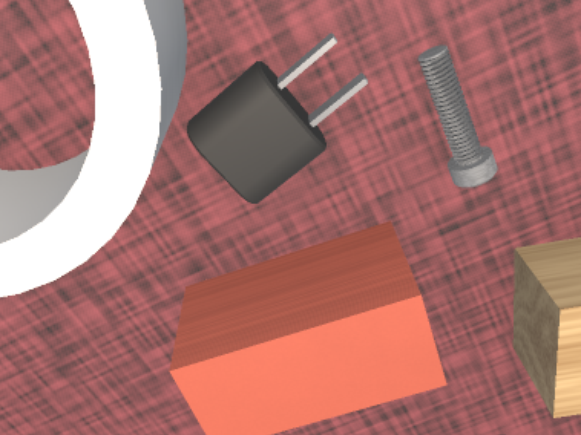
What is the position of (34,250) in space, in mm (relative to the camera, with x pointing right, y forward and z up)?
(-55, 132, -7)

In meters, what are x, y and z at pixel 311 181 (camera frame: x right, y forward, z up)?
(0.006, 0.180, 0.010)

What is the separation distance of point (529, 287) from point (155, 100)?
0.409ft

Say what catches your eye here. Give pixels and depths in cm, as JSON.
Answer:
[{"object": "plug", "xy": [264, 127], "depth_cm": 15.3}, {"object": "block", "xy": [304, 339], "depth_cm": 15.4}, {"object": "bolt", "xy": [456, 121], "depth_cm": 16.4}]

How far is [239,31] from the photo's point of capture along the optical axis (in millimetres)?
161

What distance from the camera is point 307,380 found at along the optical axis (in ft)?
0.526

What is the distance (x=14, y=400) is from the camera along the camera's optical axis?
0.211m

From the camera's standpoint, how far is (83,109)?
0.551 feet

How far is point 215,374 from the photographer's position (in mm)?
158

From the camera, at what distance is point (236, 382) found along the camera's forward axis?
0.524 feet

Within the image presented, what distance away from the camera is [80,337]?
201 millimetres

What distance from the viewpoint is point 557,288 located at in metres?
0.171
